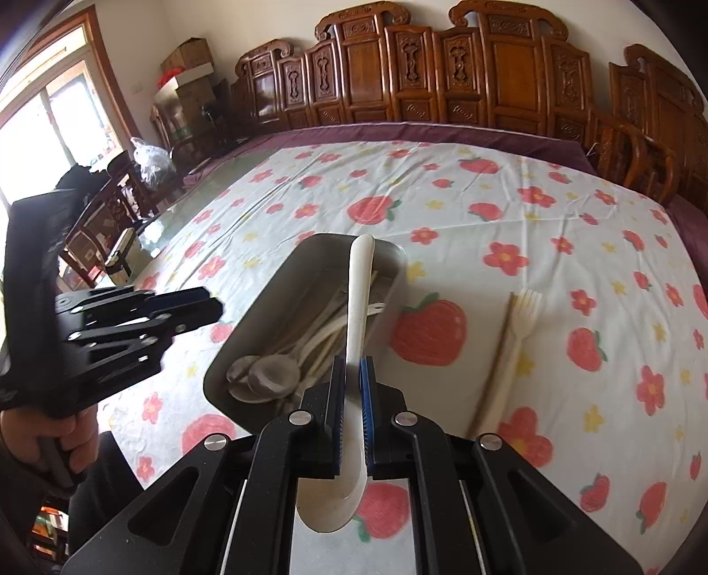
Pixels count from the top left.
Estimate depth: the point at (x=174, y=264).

0.453 m

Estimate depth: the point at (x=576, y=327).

0.209 m

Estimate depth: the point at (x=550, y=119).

0.699 m

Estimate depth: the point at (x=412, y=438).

0.072 m

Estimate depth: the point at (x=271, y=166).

0.656 m

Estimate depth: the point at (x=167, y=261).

0.469 m

